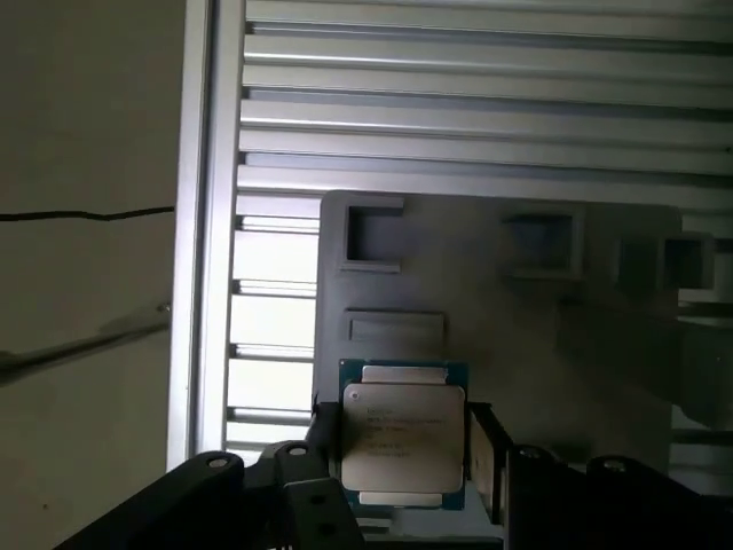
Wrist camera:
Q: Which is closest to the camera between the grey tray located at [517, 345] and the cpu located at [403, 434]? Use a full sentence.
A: Between the grey tray located at [517, 345] and the cpu located at [403, 434], the one that comes first in depth is the cpu.
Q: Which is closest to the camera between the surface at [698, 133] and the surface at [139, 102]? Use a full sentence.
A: Between the surface at [698, 133] and the surface at [139, 102], the one that comes first in depth is the surface at [698, 133].
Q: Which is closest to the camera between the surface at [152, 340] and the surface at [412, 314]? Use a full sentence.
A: Between the surface at [152, 340] and the surface at [412, 314], the one that comes first in depth is the surface at [412, 314].
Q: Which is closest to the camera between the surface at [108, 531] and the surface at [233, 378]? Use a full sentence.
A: Between the surface at [108, 531] and the surface at [233, 378], the one that comes first in depth is the surface at [108, 531].
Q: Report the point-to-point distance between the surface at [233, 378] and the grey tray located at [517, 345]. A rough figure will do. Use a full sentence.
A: Measured in 3D, the distance from the surface at [233, 378] to the grey tray located at [517, 345] is 0.18 m.
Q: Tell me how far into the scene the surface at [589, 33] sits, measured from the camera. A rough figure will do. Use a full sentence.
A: From the lens, the surface at [589, 33] is about 0.27 m away.
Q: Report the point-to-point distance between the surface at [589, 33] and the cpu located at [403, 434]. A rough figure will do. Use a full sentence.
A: The estimated distance from the cpu located at [403, 434] to the surface at [589, 33] is 0.26 m.
